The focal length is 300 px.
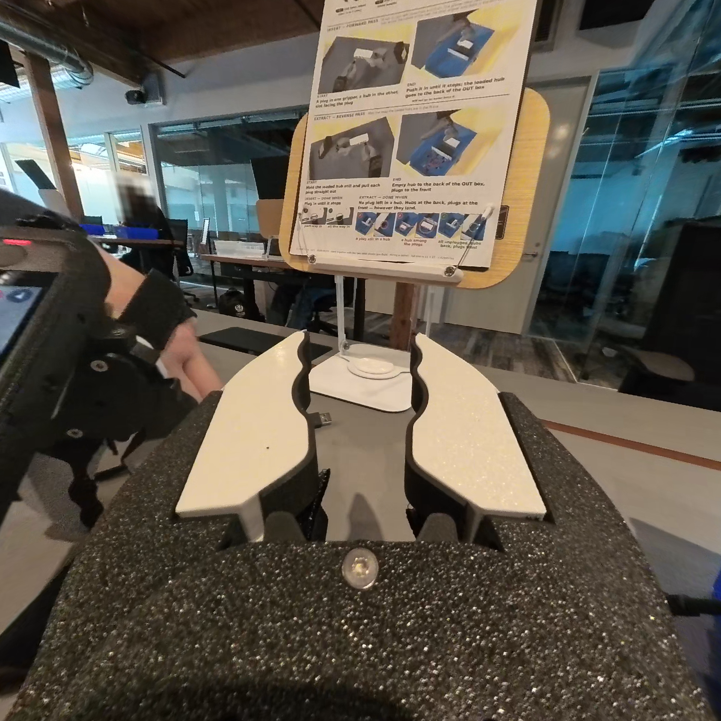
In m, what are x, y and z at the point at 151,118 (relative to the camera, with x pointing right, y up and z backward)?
(-3.179, 3.688, -4.602)

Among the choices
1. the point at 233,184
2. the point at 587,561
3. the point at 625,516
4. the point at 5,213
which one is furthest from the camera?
the point at 233,184

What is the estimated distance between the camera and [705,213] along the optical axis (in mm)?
3045

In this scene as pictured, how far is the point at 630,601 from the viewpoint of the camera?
0.048 meters

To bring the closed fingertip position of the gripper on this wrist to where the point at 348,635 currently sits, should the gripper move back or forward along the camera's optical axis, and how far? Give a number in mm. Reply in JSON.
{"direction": "back", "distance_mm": 101}

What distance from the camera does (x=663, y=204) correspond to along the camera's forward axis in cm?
306.6

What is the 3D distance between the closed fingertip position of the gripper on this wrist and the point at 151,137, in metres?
6.658

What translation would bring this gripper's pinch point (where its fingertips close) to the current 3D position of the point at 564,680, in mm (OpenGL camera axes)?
(26, -51, 105)

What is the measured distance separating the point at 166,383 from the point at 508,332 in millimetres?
3915

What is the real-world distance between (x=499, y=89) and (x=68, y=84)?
650.1 cm

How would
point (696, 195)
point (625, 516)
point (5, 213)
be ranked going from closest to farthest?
point (5, 213), point (625, 516), point (696, 195)

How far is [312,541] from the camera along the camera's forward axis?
210 mm

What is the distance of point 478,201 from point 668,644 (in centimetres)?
41.3

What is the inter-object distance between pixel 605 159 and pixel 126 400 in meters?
4.140

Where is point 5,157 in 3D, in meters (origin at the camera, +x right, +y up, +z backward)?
(-5.454, 3.121, -4.642)

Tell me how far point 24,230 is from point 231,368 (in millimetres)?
360

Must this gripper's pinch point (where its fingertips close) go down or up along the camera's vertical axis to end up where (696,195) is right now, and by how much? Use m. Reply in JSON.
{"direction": "up", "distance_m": 1.659}

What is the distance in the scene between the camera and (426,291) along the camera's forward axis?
3.691 metres

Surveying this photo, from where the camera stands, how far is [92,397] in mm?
134

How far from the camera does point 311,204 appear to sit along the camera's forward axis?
0.444 m

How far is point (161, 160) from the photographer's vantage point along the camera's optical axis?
4.918 meters

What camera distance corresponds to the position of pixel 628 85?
269.1cm

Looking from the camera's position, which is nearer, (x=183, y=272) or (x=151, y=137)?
(x=183, y=272)

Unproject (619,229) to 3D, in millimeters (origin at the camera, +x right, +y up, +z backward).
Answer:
(2554, 1289, -2979)

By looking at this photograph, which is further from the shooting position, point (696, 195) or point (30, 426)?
point (696, 195)

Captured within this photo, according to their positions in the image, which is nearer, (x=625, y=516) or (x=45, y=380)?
(x=45, y=380)

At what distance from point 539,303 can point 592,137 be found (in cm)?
157.7
